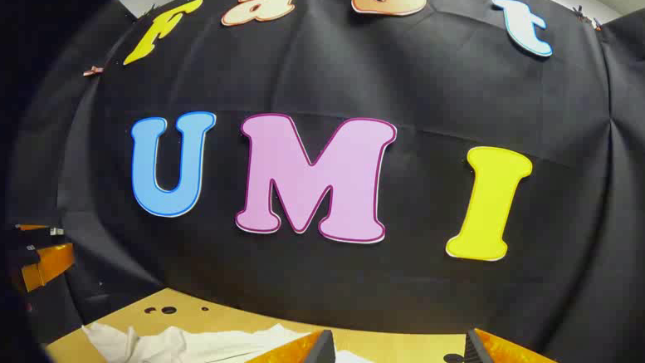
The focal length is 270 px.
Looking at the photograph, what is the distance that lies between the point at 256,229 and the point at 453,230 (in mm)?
477

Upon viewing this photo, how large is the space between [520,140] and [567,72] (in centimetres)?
33.5

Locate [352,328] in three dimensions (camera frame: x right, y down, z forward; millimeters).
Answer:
(63, 468, 651)

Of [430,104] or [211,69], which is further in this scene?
[211,69]

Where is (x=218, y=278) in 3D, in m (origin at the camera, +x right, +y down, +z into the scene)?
(-0.323, 0.302, 0.705)

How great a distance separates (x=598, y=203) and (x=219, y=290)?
44.99 inches

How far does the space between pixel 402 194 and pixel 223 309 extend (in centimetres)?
67.9

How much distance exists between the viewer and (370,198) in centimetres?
58.8

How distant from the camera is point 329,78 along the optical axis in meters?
0.594

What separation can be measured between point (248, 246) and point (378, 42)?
65.6 centimetres

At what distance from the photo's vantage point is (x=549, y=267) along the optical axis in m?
0.501

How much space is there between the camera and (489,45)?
51.7 centimetres

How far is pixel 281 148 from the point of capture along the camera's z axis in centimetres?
60.5

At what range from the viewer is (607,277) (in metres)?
0.337

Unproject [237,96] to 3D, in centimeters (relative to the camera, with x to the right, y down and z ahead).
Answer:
(-22.2, -24.1, 62.4)

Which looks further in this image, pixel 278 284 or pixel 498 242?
pixel 278 284

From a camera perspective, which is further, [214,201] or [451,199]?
[214,201]

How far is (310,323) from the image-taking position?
0.673 metres

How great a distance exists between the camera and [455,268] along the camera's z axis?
0.569 meters

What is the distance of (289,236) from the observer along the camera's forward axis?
63.6 centimetres

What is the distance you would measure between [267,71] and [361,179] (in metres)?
0.390
